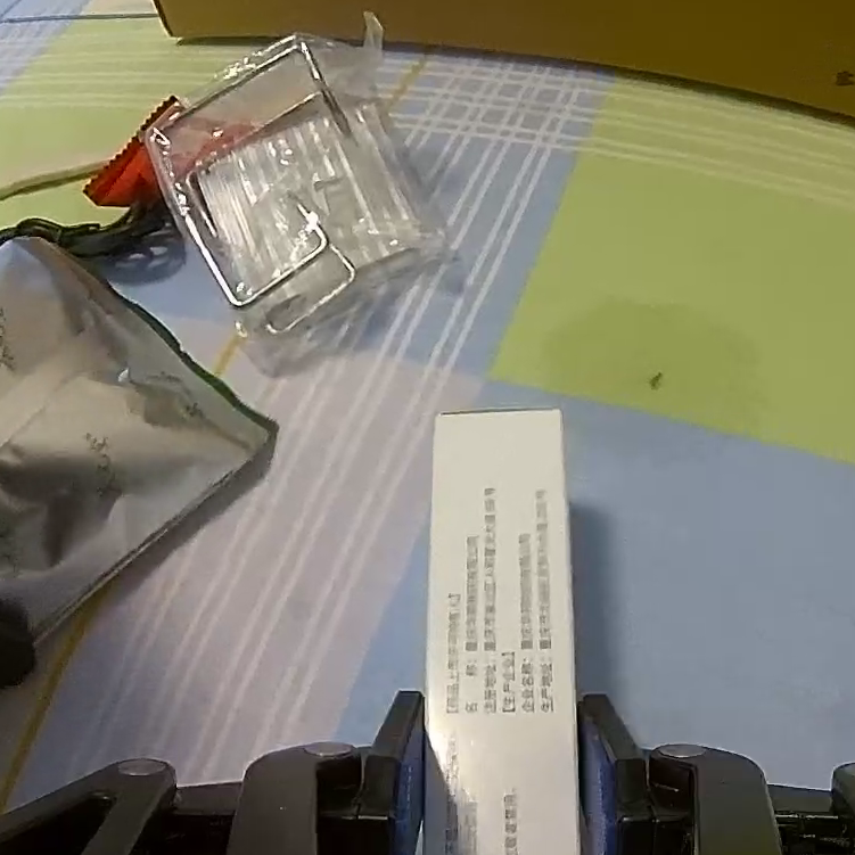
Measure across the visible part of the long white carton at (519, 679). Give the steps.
True size: about 2.2 cm
Edge pixels: (423, 682), (576, 678)
Apparent size = sqrt((576 - 423)^2 + (682 - 678)^2) = 153 px
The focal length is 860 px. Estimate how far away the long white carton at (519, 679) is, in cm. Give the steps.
Depth = focal length * true size / apparent size = 860 * 2.2 / 153 = 12.4 cm
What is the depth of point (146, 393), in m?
0.187
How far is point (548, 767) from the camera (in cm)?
11.8
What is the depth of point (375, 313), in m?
0.237
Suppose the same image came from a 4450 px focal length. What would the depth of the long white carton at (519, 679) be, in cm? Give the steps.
Depth = focal length * true size / apparent size = 4450 * 2.2 / 153 = 64.0 cm
